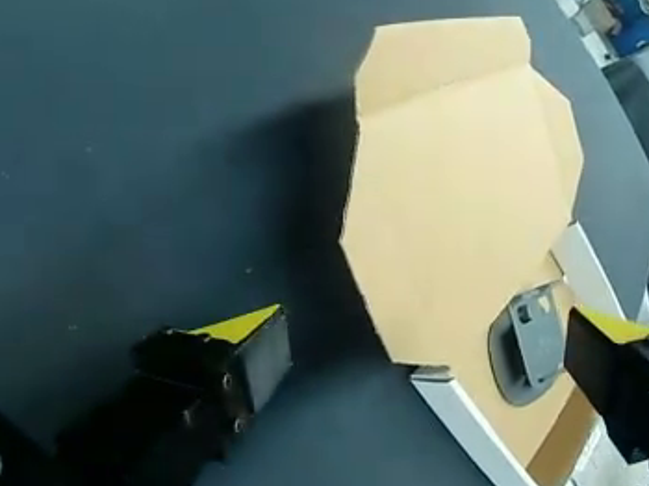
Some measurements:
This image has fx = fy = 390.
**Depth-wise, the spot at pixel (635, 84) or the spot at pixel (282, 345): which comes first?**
That's the spot at pixel (282, 345).

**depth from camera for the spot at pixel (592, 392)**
8.1 centimeters.

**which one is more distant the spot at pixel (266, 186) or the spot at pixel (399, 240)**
That's the spot at pixel (266, 186).

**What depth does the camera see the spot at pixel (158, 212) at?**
About 19.5 centimeters.

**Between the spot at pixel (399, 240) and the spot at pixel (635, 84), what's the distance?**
They're about 110.0 centimeters apart.

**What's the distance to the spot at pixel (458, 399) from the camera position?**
Close to 20.4 centimeters.

